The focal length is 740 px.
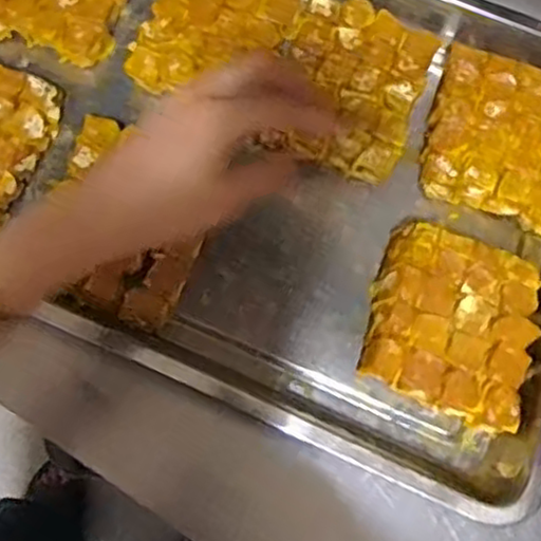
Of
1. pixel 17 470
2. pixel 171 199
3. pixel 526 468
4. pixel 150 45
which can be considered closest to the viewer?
pixel 171 199

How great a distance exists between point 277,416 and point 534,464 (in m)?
0.17

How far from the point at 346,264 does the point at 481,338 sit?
11.4cm

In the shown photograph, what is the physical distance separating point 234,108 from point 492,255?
30.2 cm

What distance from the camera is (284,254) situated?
1.960 feet

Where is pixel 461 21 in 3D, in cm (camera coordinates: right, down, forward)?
(16.7, -21.8, 65.0)

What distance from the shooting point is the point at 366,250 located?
0.60 meters

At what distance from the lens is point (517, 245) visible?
62.1 centimetres

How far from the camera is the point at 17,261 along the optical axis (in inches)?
12.98

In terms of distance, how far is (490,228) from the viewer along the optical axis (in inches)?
24.61

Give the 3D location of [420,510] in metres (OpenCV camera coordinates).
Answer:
(0.104, 0.168, 0.558)

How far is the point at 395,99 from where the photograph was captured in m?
0.60

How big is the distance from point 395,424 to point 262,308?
0.428 ft

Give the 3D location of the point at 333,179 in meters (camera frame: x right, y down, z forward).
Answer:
(0.052, -0.077, 0.620)

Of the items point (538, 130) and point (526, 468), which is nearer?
point (526, 468)

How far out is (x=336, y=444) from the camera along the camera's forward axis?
1.769 ft

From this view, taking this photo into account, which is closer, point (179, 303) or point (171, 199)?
point (171, 199)

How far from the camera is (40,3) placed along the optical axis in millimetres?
596

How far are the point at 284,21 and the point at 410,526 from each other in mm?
402

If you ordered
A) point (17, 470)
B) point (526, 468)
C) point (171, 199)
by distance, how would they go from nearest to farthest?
1. point (171, 199)
2. point (526, 468)
3. point (17, 470)

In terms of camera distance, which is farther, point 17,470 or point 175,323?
point 17,470

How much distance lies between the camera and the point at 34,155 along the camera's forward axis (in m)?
0.57

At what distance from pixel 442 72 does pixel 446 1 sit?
6.3cm
